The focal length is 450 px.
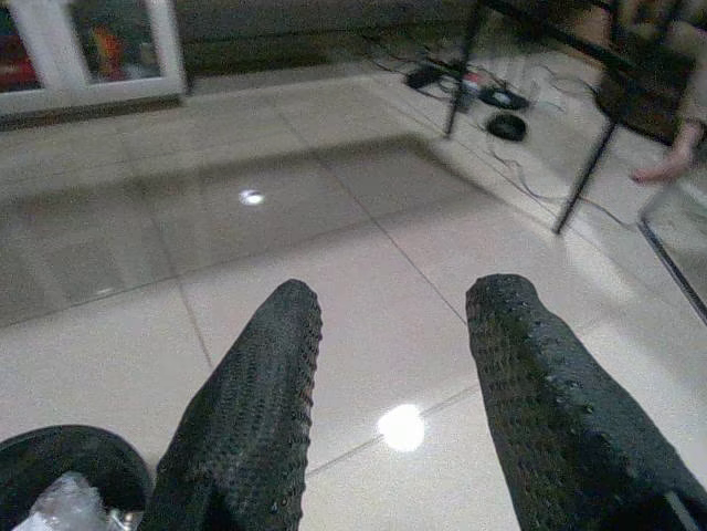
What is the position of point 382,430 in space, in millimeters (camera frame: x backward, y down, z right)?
(-830, 307, 51)

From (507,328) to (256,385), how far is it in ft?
0.140

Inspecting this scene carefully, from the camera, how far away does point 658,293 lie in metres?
1.137

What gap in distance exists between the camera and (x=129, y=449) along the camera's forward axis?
0.525 m

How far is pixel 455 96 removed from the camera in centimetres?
150.6

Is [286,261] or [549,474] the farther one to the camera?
[286,261]

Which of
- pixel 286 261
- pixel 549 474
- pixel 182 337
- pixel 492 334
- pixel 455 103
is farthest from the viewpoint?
pixel 455 103

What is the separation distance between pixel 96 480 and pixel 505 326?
0.689 meters

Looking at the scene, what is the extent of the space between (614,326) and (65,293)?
124.0 cm

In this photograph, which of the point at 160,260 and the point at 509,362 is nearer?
the point at 509,362

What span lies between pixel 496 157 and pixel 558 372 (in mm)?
1571

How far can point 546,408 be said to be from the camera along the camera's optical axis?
0.062 m

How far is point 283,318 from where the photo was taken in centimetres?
8.0

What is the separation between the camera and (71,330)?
915 millimetres

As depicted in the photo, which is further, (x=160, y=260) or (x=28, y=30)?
(x=28, y=30)

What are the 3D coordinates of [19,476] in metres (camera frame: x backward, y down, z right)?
(-0.551, 0.258, -0.410)

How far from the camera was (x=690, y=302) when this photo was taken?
1.124 m

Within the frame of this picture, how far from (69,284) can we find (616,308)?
4.176ft

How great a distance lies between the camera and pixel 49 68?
1321mm

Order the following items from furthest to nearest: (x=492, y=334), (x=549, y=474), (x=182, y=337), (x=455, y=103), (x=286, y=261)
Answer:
(x=455, y=103)
(x=286, y=261)
(x=182, y=337)
(x=492, y=334)
(x=549, y=474)

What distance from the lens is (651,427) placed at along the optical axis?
0.057m

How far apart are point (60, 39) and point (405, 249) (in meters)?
1.157

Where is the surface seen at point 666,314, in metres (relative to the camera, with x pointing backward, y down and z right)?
(-1.086, 0.121, 0.759)
